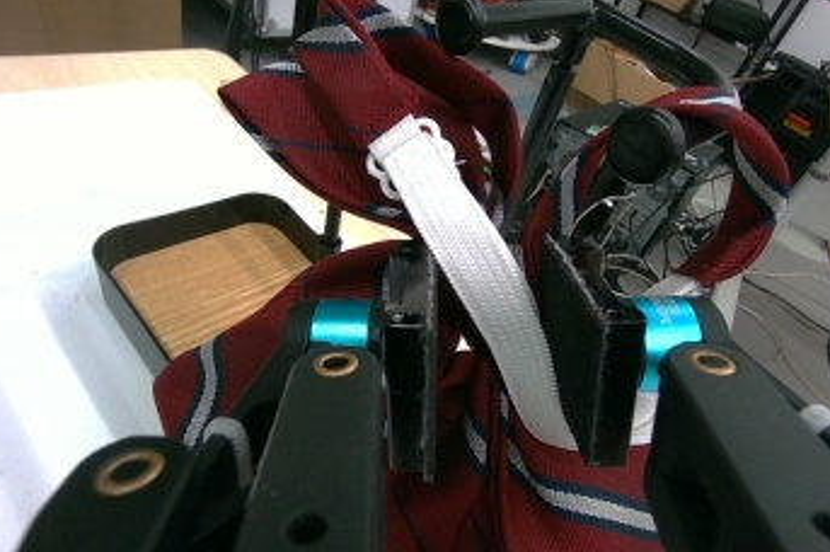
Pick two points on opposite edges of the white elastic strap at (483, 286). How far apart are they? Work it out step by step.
Real size ≈ 1.2 cm
Edge pixels: (462, 299), (518, 267)
Size in the image = √((518 − 462)² + (299 − 267)²) = 64 px
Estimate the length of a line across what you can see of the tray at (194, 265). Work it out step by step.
Real size ≈ 10.5 cm
Edge pixels: (113, 314), (287, 204)
Size in the image = √((287 − 113)² + (314 − 204)²) = 206 px
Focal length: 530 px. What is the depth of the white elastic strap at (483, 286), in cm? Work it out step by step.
Distance from the camera = focal length × real size ÷ size in the image = 530 × 1.2 ÷ 64 = 9.9 cm
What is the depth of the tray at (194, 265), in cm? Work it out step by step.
Distance from the camera = focal length × real size ÷ size in the image = 530 × 10.5 ÷ 206 = 27.0 cm
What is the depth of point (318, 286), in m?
0.11
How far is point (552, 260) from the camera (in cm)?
9.7
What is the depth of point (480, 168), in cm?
11.2
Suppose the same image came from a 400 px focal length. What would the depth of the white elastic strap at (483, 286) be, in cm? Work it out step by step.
Distance from the camera = focal length × real size ÷ size in the image = 400 × 1.2 ÷ 64 = 7.5 cm
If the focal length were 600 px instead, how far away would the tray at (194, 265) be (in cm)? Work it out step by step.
Distance from the camera = focal length × real size ÷ size in the image = 600 × 10.5 ÷ 206 = 30.6 cm
